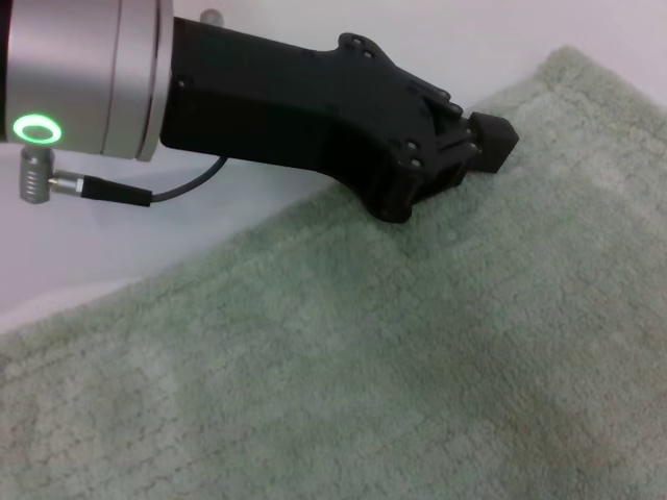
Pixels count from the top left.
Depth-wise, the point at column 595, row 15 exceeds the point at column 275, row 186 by 4.9 cm.
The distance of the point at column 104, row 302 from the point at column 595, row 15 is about 27.5 cm.
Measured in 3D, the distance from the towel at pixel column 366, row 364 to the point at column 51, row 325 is 12.0 cm.
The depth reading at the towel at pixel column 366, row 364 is 22.7 cm.
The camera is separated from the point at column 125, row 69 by 19.4 cm.
